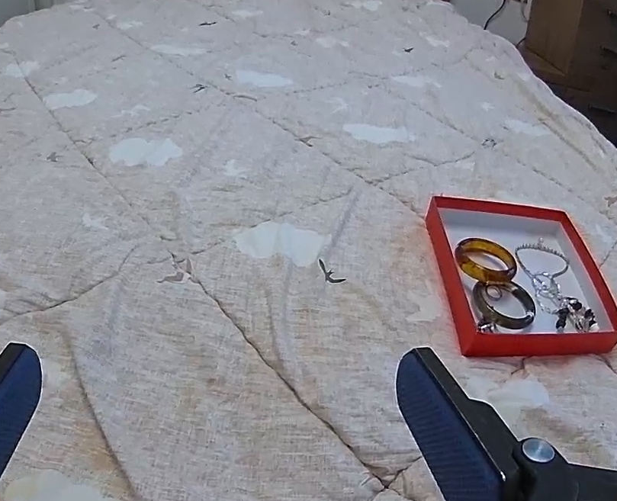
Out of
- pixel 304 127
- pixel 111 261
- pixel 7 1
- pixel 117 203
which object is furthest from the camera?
pixel 7 1

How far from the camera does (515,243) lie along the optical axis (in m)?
0.57

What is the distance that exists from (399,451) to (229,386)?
0.15m

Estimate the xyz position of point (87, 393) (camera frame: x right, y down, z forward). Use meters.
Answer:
(-0.175, 0.121, 0.341)

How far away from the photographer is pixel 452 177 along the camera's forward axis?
2.224 feet

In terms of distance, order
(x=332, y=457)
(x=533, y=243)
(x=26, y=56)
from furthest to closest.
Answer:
(x=26, y=56) > (x=533, y=243) > (x=332, y=457)

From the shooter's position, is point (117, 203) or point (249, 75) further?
point (249, 75)

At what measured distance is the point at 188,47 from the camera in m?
0.99

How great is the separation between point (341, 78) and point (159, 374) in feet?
2.47

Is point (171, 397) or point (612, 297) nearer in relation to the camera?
point (171, 397)

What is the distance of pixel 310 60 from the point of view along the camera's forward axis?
1007 millimetres

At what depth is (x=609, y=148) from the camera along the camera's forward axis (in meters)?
0.82

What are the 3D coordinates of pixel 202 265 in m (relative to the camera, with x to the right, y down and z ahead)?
(-0.107, 0.016, 0.468)

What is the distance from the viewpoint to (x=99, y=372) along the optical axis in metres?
0.36

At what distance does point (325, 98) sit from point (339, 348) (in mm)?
565

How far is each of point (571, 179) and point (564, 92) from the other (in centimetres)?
129.1

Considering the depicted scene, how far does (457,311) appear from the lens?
0.45 m

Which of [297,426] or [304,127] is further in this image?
[304,127]

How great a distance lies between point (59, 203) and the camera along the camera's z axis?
0.50 m

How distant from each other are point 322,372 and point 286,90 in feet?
2.00

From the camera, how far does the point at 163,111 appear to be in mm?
720

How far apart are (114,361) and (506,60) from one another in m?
1.28

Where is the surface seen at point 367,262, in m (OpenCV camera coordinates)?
(0.064, 0.013, 0.501)
